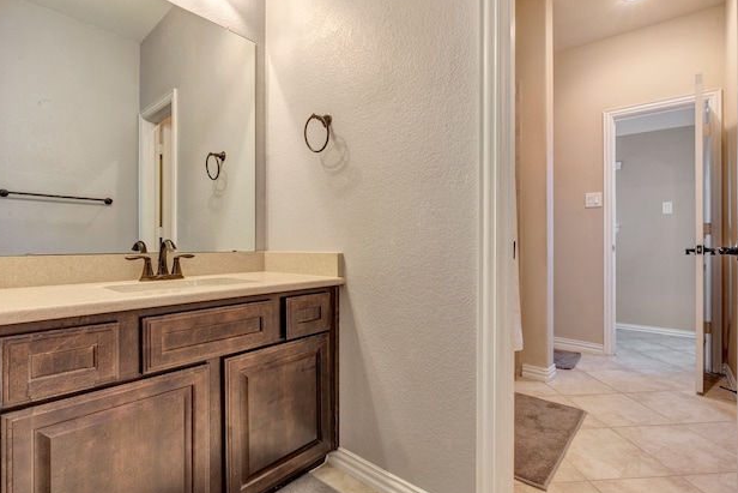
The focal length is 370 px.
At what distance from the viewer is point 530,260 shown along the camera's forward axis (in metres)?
2.67

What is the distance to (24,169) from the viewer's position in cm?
127

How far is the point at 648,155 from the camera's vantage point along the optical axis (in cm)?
403

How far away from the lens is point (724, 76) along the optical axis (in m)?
2.61

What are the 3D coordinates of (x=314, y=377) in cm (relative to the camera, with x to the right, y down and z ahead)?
(-22, 53, 151)

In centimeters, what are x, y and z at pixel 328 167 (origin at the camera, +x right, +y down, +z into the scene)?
(-18, -35, 162)

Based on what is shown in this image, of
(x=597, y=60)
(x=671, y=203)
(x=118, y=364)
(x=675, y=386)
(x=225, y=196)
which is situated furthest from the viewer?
(x=671, y=203)

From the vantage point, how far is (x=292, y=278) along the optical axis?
1.54 meters

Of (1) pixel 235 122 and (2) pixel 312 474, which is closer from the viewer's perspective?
(2) pixel 312 474

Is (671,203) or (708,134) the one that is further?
(671,203)

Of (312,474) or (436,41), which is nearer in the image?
(436,41)

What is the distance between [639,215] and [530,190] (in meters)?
2.36

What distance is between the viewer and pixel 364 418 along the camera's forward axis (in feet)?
4.95

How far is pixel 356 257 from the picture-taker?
153cm

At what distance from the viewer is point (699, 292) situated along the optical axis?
2263 mm

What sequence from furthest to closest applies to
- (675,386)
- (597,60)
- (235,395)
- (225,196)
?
(597,60) → (675,386) → (225,196) → (235,395)

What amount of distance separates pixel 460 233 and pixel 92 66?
1525 mm

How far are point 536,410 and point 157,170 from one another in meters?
2.29

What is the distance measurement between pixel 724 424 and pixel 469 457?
170cm

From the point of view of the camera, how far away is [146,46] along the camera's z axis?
1.55m

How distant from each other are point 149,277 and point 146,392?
581 mm

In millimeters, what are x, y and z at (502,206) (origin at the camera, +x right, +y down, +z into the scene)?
(426, -126, 1169)

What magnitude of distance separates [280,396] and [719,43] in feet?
12.2
